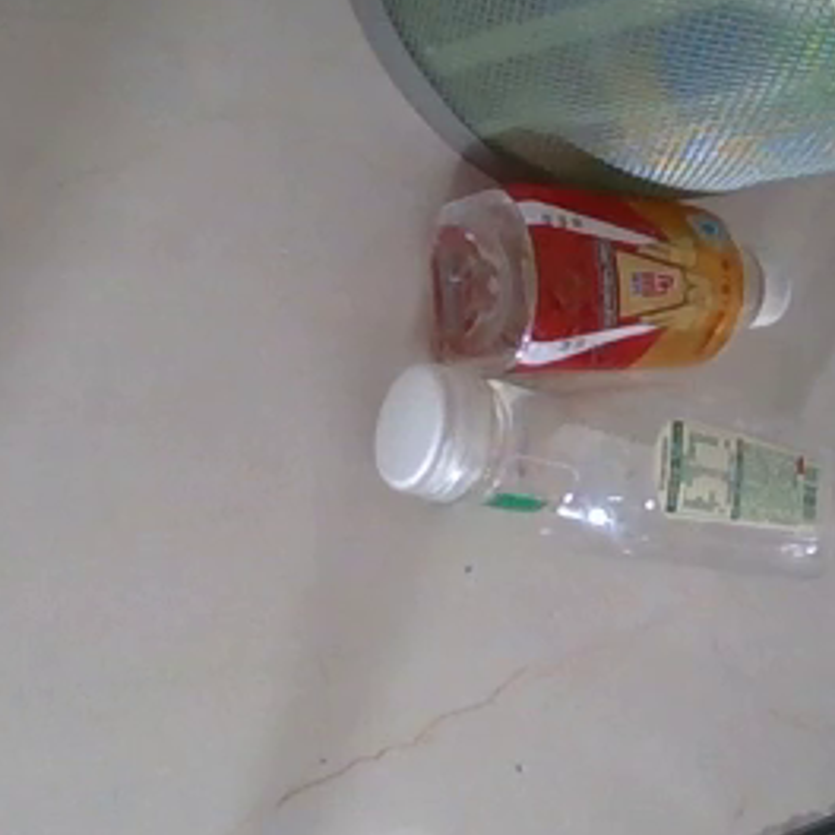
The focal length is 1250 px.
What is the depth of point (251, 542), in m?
0.369
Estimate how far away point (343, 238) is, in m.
0.398
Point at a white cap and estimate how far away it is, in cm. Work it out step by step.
Position in the image: (438, 422)
Edges: (427, 496), (449, 369)
Size in the image = √((449 - 427)² + (496 - 369)²) = 129 px
True size ≈ 3.8 cm
Distance from the camera = focal length · true size / size in the image = 1250 · 3.8 / 129 = 36.8 cm
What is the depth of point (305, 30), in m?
0.399
